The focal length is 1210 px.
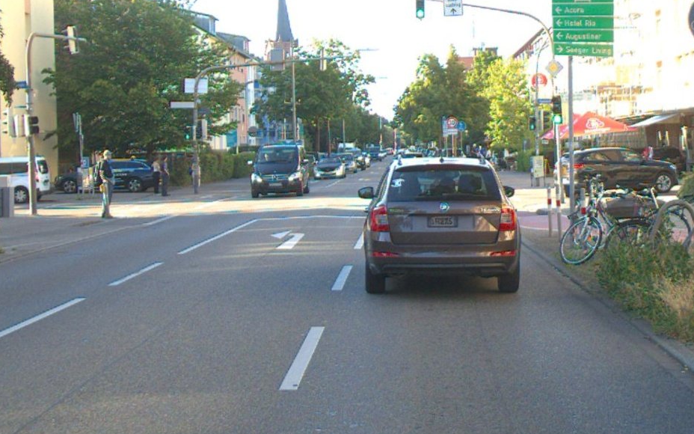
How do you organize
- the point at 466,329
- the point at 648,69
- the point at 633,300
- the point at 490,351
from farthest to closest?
the point at 648,69
the point at 633,300
the point at 466,329
the point at 490,351

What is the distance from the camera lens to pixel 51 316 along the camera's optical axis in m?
12.5

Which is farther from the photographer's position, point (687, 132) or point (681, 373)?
point (687, 132)

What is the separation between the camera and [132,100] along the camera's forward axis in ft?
194

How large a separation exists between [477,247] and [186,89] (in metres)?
43.2

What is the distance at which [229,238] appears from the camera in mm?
23230

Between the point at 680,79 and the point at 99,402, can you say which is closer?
the point at 99,402

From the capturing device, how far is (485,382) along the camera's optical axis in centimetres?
816

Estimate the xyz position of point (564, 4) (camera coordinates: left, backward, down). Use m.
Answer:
(-3.46, -18.94, -3.23)

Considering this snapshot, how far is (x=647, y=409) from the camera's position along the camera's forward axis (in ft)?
23.9

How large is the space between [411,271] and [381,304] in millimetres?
511

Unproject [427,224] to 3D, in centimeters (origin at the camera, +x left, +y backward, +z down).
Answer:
(-83, -1236, 7)

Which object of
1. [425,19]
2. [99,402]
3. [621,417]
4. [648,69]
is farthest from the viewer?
[648,69]

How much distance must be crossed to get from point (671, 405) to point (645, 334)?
2.93 meters

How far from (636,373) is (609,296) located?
339 centimetres

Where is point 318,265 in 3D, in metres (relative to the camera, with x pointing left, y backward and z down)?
(0.38, -16.78, 0.63)

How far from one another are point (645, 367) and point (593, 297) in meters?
4.17

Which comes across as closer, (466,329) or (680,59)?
(466,329)

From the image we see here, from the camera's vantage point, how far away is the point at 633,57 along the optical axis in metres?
73.0

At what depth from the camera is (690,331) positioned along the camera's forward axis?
32.3 ft

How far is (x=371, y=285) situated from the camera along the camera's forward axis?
13.1 metres

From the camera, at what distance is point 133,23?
61594mm

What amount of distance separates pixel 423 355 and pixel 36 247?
15.5 m
